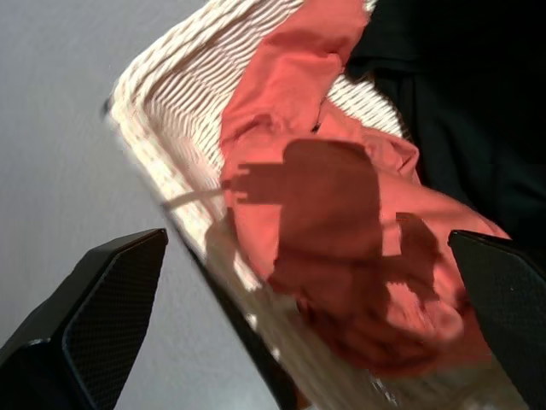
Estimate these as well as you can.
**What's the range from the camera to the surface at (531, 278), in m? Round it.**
About 0.07 m

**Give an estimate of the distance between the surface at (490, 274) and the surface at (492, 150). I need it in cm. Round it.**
About 16 cm

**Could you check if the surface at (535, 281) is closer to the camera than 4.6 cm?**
No

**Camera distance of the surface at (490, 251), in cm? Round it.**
About 8 cm

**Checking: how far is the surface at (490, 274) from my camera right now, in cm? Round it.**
About 8 cm

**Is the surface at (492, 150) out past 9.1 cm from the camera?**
Yes

